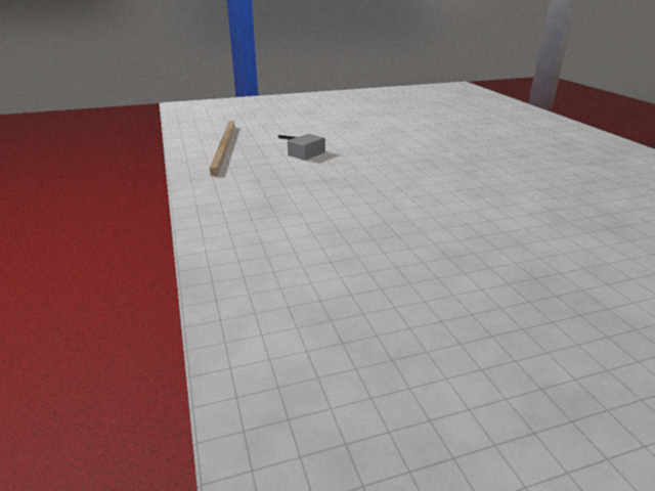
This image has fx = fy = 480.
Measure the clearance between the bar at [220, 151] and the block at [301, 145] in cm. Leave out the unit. 9.6
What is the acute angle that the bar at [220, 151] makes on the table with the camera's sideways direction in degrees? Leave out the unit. 86
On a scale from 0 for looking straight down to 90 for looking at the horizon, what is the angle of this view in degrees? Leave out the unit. 60
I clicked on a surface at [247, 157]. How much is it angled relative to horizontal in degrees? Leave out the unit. 0
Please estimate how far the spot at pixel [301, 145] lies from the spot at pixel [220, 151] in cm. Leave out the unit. 12.2
